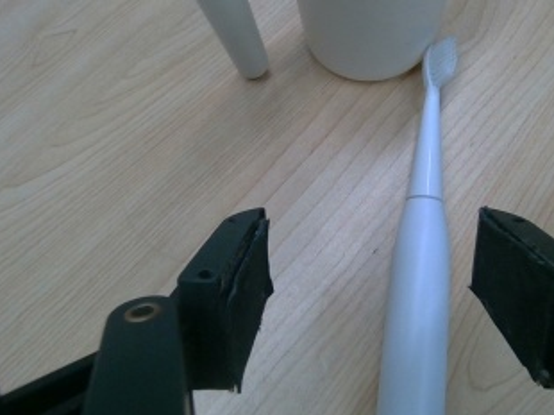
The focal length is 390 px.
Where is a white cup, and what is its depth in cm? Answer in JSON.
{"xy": [370, 34], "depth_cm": 16.5}
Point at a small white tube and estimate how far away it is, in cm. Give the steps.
Pixel: (238, 42)
Endpoints: (222, 42), (255, 23)
Size in pixels = √((255 − 222)² + (42 − 23)²) = 38 px
Actual size ≈ 1.7 cm
Distance from the camera = focal length × actual size / size in pixels = 390 × 1.7 / 38 = 17.4 cm
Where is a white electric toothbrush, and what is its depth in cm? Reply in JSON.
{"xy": [419, 269], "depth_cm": 15.2}
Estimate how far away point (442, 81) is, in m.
0.188
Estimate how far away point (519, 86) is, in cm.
19.5
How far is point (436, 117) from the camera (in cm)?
18.4
